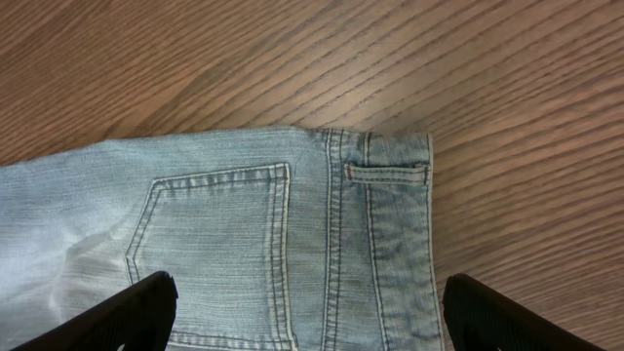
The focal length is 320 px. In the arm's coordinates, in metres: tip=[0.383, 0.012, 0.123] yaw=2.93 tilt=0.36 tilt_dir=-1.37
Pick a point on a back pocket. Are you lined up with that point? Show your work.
Back pocket: at (209, 237)
Going straight down, the gripper lands at: (337, 205)
Error right in the image: about -0.097 m
Error up in the image: about -0.029 m
Image right, in the arm's axes = (cos(yaw), sin(yaw)) = (cos(2.93), sin(2.93)) = (-0.978, 0.210)
Image up, in the arm's axes = (-sin(yaw), cos(yaw)) = (-0.210, -0.978)
Move = error right * image right + error up * image up = -0.097 * (-0.978, 0.210) + (-0.029) * (-0.210, -0.978) = (0.101, 0.008) m
Target = tip + move = (0.383, 0.012) + (0.101, 0.008) = (0.484, 0.020) m
Distance to move = sqrt(0.101^2 + 0.008^2) = 0.101 m
Lined up (within 0.02 m)? 0.101 >= 0.02, so no
